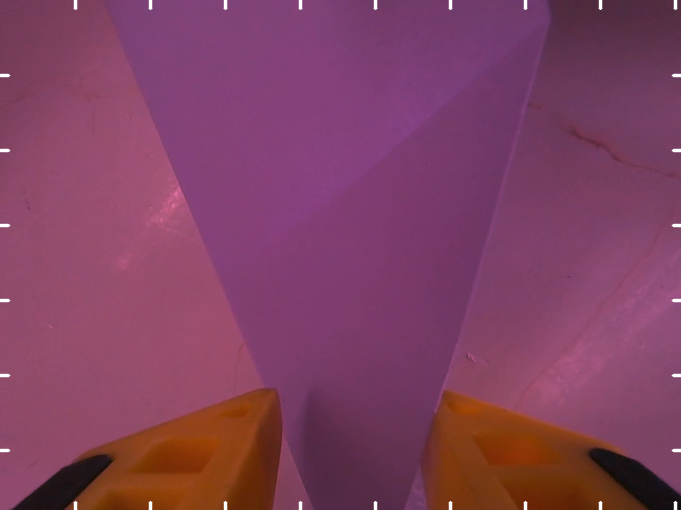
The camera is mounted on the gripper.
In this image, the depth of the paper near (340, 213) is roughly 11.2 cm.
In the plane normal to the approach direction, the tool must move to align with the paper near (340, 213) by 0.2 cm to the left and 3.3 cm up.
